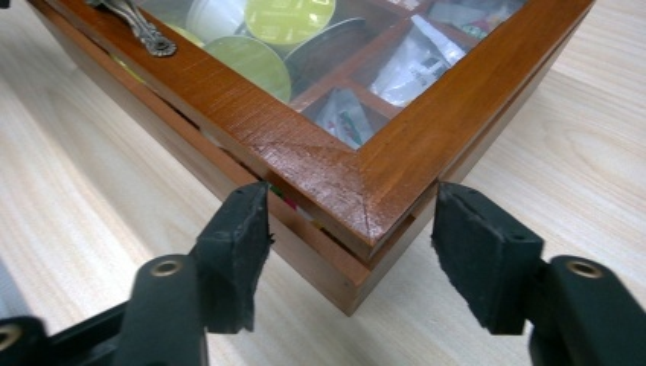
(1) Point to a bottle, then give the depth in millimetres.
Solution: The camera can't see the bottle from here.
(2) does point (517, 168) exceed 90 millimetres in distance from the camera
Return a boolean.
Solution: true
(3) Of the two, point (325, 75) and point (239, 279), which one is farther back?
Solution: Point (325, 75) is further away.
